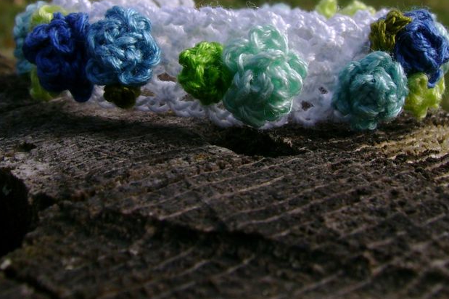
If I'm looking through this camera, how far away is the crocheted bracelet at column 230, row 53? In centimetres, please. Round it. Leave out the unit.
16

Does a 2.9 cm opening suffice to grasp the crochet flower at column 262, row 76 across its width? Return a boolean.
true

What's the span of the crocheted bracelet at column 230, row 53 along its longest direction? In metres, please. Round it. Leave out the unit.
0.07

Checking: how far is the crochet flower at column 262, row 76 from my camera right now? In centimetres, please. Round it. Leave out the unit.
15

